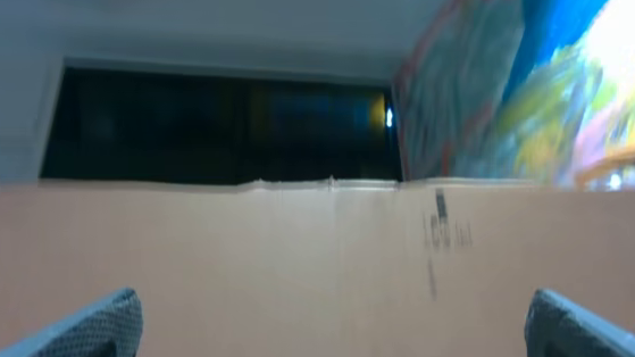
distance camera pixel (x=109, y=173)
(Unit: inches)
92.3 inches, roughly.
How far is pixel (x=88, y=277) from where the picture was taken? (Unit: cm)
67.2 centimeters, roughly.
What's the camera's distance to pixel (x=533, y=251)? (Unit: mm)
Somewhere near 795 millimeters.
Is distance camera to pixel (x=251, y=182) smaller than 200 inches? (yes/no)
yes
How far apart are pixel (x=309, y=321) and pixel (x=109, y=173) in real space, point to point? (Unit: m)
Roughly 2.119 meters.
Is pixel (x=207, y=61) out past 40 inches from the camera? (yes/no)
yes
